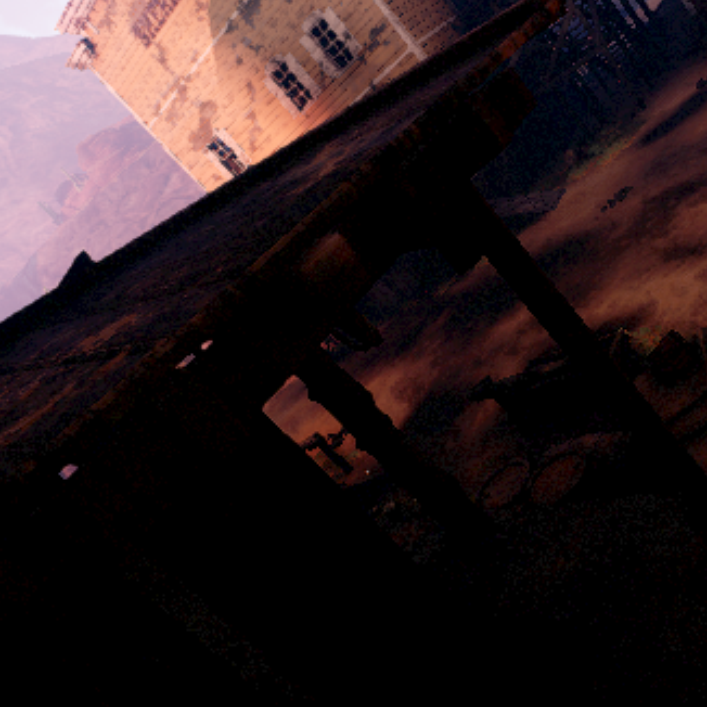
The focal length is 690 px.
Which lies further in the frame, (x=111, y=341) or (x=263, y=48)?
(x=263, y=48)

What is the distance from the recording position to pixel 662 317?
7987mm

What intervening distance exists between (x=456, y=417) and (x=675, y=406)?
5.42 m

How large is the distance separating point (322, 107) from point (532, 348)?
43.7 feet

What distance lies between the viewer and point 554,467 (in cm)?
550

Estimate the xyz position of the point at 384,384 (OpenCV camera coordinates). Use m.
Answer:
(0.72, 0.61, 14.35)

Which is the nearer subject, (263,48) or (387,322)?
(387,322)

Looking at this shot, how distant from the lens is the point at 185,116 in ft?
77.2

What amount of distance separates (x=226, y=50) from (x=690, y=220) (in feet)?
53.2

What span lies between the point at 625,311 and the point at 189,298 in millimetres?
8078

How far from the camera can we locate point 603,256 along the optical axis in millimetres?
10905

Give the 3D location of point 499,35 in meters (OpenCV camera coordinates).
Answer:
(0.60, -1.29, 2.69)

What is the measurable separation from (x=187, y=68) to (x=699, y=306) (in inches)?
759

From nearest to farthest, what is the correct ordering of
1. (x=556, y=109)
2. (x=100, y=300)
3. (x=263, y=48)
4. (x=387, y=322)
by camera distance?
(x=100, y=300), (x=387, y=322), (x=263, y=48), (x=556, y=109)

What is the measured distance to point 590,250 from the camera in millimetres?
11616

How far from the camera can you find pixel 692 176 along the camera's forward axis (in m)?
10.7

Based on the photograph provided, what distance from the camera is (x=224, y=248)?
7.04ft

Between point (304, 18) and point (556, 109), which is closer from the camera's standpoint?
point (304, 18)

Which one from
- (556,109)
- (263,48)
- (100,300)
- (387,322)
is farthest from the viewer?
(556,109)

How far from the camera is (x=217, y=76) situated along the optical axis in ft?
71.9

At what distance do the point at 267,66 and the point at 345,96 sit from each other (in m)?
2.59

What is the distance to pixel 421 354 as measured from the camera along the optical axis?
14150mm

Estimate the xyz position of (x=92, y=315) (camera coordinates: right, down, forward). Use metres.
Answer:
(-0.84, -0.13, 2.44)
